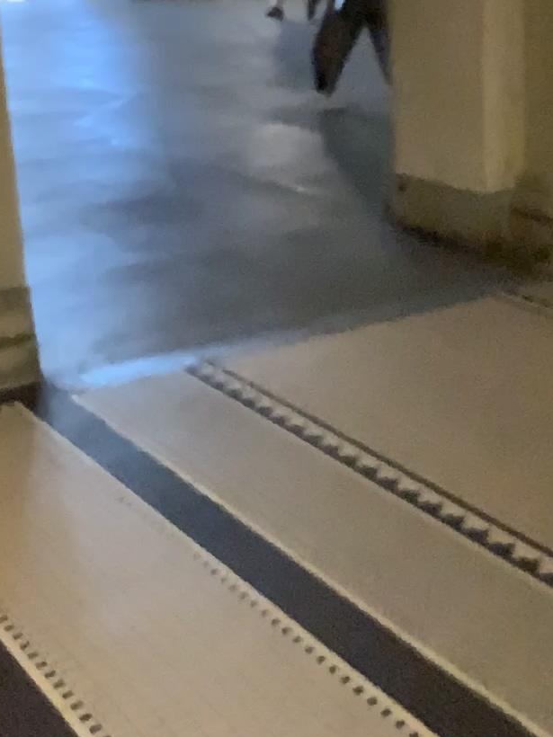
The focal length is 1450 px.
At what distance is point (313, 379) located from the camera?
13.2ft

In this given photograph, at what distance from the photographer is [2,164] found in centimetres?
416

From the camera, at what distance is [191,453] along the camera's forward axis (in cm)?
357

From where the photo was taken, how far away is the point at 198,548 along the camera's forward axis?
10.1ft

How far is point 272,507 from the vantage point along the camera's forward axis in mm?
3241

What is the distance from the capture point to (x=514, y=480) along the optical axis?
329 cm
